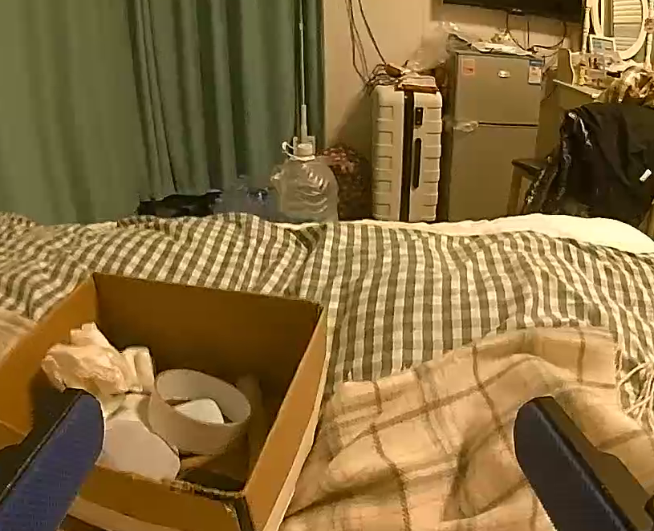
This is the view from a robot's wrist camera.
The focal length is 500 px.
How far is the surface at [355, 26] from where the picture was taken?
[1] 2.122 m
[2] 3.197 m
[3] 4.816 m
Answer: [1] 2.122 m
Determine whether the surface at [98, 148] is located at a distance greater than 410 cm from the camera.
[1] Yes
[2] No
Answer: [2] No
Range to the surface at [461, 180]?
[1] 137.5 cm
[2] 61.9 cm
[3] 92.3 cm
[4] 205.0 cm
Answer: [4] 205.0 cm
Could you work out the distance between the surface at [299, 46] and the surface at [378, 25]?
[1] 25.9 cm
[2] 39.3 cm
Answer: [2] 39.3 cm
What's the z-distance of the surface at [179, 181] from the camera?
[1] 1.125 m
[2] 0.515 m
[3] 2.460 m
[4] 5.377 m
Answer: [3] 2.460 m
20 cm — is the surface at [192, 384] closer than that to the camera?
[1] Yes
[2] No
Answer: [2] No
